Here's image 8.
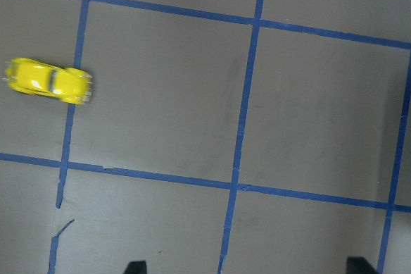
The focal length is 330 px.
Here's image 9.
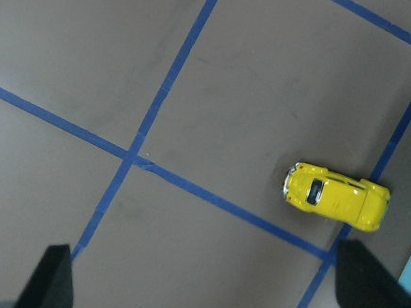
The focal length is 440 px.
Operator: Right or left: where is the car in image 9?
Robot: Right.
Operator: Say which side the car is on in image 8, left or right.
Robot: Left.
